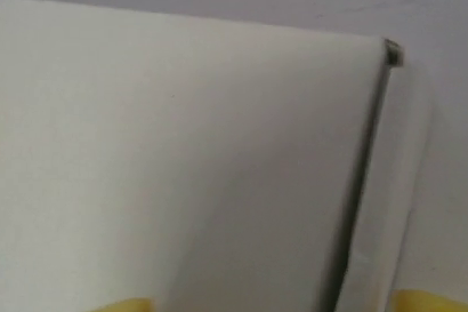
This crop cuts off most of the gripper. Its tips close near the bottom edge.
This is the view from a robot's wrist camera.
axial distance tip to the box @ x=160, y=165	19 mm
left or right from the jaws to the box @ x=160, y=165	left
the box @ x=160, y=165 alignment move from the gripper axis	left 24 mm, up 25 mm
